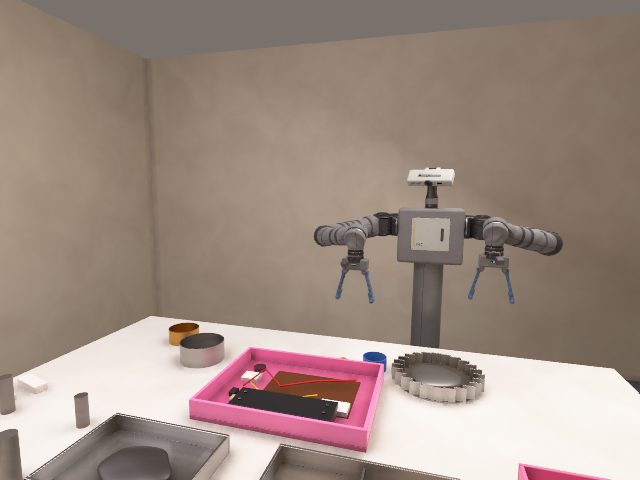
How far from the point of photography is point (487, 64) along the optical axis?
2.898 metres

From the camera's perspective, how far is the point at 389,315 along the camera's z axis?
333.1 centimetres

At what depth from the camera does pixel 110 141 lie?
3.302 meters

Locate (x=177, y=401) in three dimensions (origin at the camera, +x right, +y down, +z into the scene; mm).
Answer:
(-451, 511, 1225)

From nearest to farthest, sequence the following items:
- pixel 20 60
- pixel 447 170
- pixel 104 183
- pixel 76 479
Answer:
pixel 76 479
pixel 447 170
pixel 20 60
pixel 104 183

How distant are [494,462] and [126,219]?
3445mm

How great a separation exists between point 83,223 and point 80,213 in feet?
0.274

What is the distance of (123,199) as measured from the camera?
3.471m

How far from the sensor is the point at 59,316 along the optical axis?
2.912m

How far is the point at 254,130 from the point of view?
11.346ft

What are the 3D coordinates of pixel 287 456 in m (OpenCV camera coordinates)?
(-0.079, 0.528, 0.944)

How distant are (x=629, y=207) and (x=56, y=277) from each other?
4200 millimetres

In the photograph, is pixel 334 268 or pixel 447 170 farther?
pixel 334 268

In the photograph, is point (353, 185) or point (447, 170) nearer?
point (447, 170)

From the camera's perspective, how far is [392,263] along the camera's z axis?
327.0 centimetres

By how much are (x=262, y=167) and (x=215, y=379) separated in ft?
8.196

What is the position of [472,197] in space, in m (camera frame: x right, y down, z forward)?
(1.197, -0.334, 3.038)

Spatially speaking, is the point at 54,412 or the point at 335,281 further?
the point at 335,281

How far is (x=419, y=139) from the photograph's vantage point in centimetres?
309.2

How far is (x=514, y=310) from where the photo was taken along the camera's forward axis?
10.024 feet

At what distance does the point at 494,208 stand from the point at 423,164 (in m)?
0.645

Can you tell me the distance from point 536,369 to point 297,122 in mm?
2609

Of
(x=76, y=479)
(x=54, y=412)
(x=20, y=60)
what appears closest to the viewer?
(x=76, y=479)
